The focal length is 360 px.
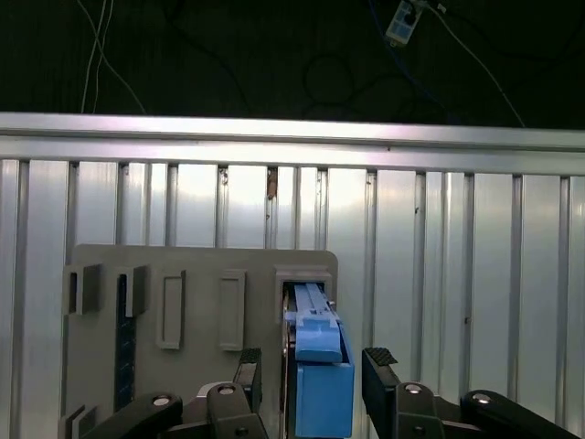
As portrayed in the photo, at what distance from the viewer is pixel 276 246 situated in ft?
0.950

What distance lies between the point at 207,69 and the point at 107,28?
0.340 metres

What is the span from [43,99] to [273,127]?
1.161 meters

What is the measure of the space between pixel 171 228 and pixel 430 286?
214 millimetres

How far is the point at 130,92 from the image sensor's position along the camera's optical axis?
1.118 meters

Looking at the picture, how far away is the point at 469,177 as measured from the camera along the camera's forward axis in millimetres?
294

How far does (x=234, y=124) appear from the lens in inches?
11.41

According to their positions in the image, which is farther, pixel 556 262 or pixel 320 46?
pixel 320 46

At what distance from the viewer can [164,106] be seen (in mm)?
1118

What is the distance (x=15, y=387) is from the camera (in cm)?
28.6

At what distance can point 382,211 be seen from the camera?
0.956 feet

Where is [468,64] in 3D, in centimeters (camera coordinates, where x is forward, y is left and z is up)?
(111.9, -55.5, 49.5)

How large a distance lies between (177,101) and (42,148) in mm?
900

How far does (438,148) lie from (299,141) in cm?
11.3

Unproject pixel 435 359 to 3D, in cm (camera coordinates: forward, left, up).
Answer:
(29.0, -11.7, -11.0)

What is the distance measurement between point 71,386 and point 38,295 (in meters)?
0.076

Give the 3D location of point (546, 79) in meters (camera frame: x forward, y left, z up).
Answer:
(1.123, -0.801, 0.452)

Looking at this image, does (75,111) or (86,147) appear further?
(75,111)

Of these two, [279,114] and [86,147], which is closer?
[86,147]

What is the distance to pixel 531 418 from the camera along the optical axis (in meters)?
0.098

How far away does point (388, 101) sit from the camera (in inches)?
43.93
